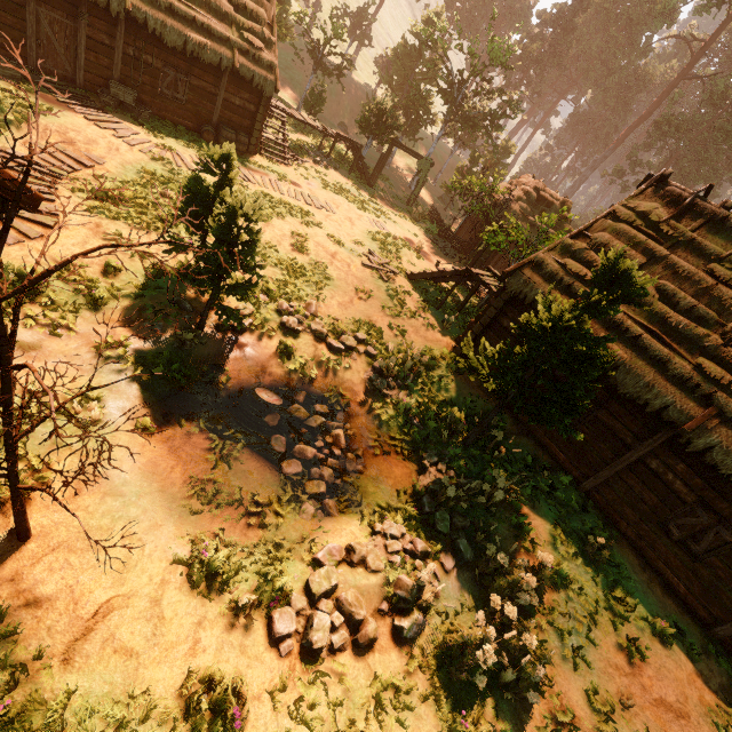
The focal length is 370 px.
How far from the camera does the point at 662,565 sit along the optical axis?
31.2ft

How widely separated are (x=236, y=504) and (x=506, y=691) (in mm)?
5979

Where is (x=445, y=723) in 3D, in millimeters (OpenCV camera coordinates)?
(1263, 5680, 5816)

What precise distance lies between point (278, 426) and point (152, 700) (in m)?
5.65

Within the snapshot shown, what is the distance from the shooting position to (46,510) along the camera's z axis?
18.1 ft

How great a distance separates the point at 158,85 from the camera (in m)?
15.8

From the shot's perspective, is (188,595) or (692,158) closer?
(188,595)

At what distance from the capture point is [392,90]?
4069cm

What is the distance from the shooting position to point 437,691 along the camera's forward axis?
610 cm

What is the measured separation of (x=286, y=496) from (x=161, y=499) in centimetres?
235

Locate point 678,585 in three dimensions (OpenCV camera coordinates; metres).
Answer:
(7.95, 5.57, 9.30)

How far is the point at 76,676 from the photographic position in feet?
14.4

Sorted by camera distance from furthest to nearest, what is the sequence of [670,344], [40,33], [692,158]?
[692,158], [40,33], [670,344]

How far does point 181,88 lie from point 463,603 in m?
21.9

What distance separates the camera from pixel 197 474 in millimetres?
7309

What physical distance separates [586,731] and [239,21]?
1009 inches

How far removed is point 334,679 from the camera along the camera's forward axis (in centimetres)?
563

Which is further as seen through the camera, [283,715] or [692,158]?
[692,158]

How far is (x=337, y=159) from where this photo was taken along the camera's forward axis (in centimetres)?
2664

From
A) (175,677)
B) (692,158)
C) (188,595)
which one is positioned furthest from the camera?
(692,158)

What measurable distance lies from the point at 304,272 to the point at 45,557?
1040 centimetres

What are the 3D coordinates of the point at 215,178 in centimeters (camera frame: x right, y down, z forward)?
(-606, -753, 1474)

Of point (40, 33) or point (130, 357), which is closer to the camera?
point (130, 357)
